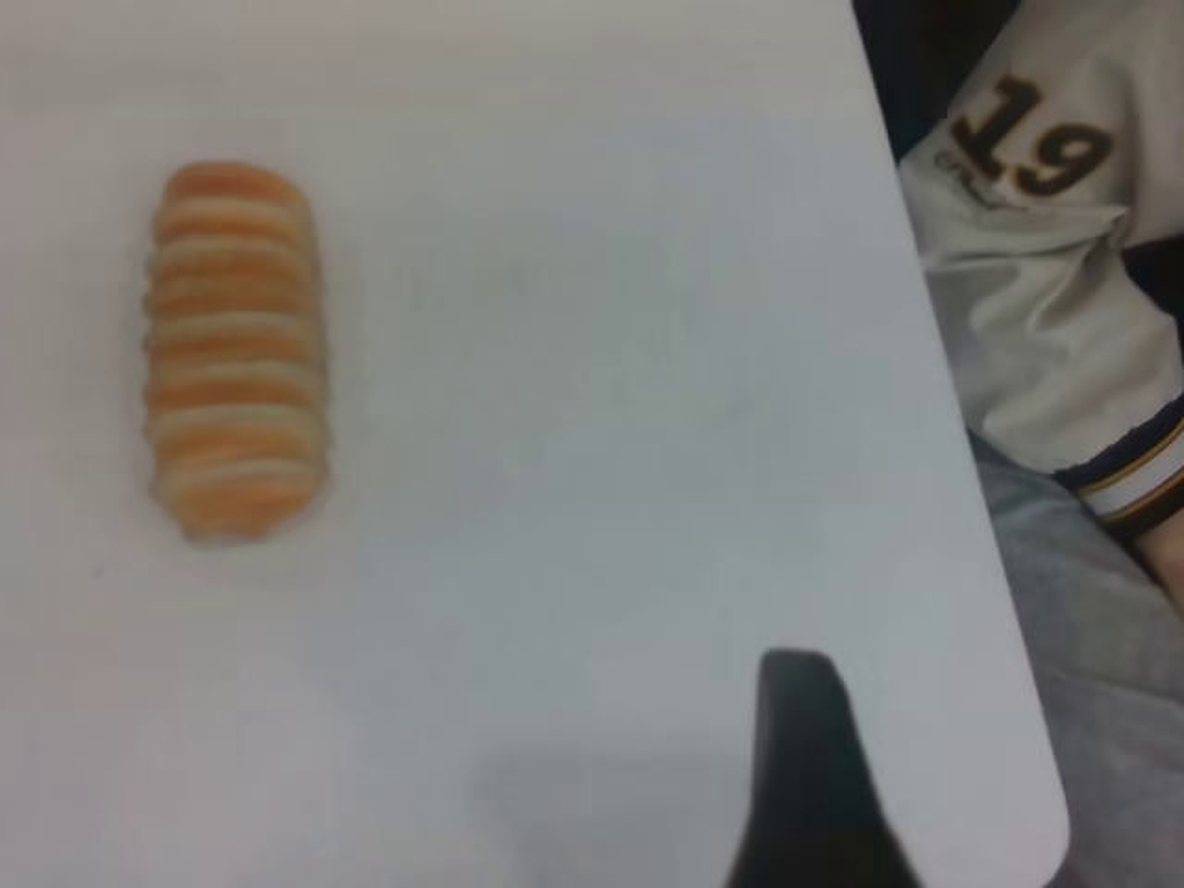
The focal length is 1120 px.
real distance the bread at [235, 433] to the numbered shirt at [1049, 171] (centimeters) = 42.3
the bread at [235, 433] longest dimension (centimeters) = 14.3
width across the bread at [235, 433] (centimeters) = 6.2
